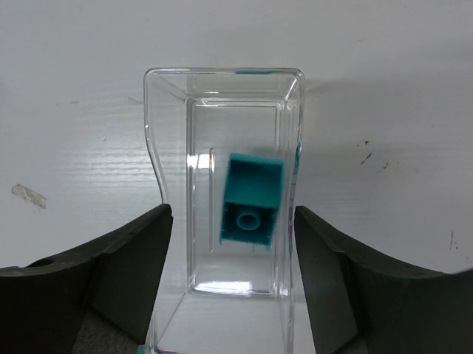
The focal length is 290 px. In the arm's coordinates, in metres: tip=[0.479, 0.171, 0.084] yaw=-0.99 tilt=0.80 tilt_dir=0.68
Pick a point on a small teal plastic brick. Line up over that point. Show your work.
Small teal plastic brick: at (255, 177)
Where the gripper would land: (236, 205)
Gap right in the picture ≈ 0.010 m
Gap up in the picture ≈ 0.016 m
Picture right, in the arm's axes = (cos(yaw), sin(yaw)) = (cos(-0.99), sin(-0.99)) = (0.549, -0.836)
Picture up, in the arm's axes = (-sin(yaw), cos(yaw)) = (0.836, 0.549)
Move = gap right × picture right + gap up × picture up = 0.010 × (0.549, -0.836) + 0.016 × (0.836, 0.549) = (0.019, 0.000) m
Goal = tip + move = (0.479, 0.171) + (0.019, 0.000) = (0.498, 0.171) m
Distance to move = √(0.019² + 0.000²) = 0.019 m
Already lined up (within 0.02 m)? 0.019 < 0.02, so yes
